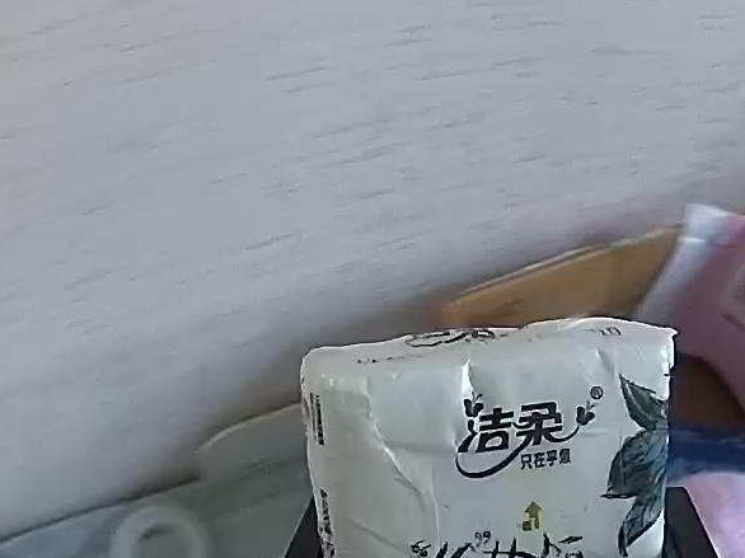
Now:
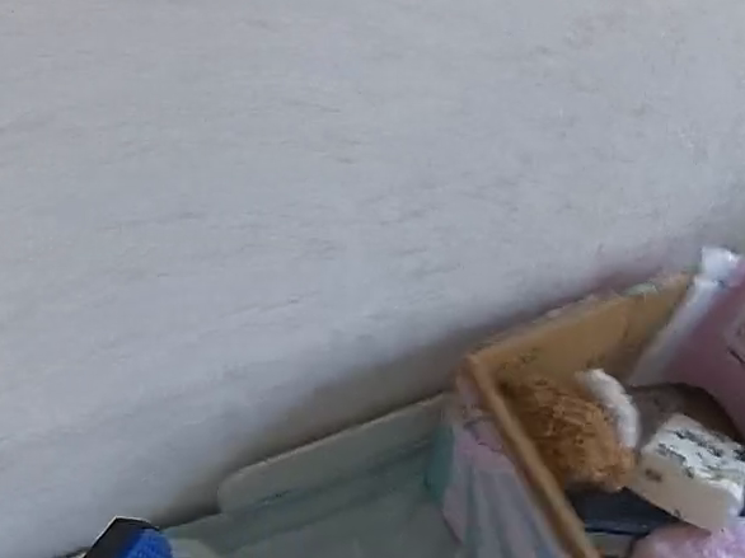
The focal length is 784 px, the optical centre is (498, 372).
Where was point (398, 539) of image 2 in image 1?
hidden
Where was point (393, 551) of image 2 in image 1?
hidden
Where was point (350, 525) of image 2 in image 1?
hidden
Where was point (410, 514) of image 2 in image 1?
hidden
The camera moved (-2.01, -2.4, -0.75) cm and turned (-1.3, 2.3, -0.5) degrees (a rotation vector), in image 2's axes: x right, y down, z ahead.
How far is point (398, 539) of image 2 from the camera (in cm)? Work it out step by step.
Match in image 1: hidden, so can't triangulate
Estimated depth ≈ 35.0 cm
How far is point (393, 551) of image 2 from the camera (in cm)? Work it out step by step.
Match in image 1: hidden, so can't triangulate
Estimated depth ≈ 34.7 cm
